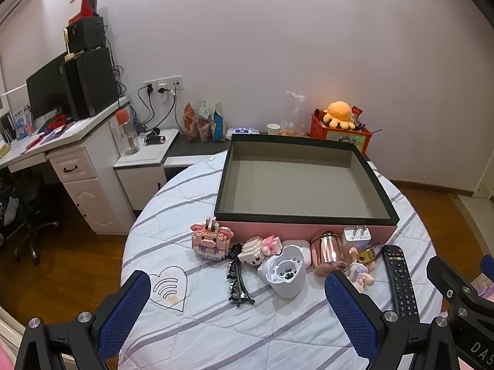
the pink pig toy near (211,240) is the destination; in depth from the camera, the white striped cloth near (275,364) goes farther
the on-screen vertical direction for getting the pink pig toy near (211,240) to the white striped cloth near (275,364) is down
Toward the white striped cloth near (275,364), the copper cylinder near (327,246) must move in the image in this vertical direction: down.
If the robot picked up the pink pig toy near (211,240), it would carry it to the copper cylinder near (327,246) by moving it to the right in the frame.
